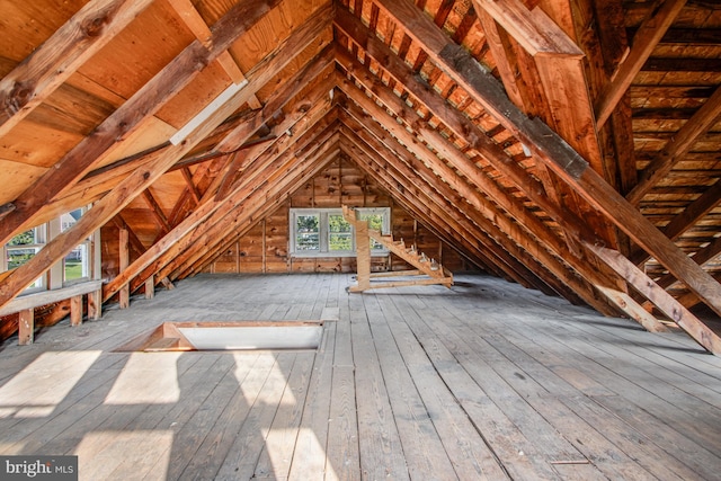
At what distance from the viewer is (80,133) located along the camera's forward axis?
1.70 m

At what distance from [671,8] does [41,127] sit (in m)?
2.95

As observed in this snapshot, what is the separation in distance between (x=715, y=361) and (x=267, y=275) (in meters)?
7.77

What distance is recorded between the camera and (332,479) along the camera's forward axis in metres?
1.55

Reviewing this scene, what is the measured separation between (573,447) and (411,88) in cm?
262

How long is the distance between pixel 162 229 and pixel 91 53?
3.89 m

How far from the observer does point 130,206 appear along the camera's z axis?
4684 millimetres

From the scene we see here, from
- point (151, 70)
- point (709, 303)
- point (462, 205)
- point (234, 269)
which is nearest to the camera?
point (151, 70)

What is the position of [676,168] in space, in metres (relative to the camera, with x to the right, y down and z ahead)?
(2.69, -0.61, 2.90)

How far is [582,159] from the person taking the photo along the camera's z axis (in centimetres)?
215

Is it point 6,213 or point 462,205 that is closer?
point 6,213

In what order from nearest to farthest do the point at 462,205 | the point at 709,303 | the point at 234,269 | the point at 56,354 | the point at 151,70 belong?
the point at 151,70 → the point at 709,303 → the point at 56,354 → the point at 462,205 → the point at 234,269

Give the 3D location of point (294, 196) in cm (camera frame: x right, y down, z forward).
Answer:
(-175, -117, 907)

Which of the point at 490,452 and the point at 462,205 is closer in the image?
the point at 490,452

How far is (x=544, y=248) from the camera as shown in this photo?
4.27 metres

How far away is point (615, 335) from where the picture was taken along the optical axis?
12.3 feet

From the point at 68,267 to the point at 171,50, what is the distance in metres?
21.4

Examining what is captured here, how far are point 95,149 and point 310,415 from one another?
1877mm

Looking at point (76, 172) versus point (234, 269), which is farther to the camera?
point (234, 269)

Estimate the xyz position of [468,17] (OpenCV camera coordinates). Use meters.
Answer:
(0.60, -1.25, 1.91)

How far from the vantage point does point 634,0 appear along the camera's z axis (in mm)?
1780

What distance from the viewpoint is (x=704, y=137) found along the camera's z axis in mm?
2611

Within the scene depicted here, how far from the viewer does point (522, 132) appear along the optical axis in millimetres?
2086
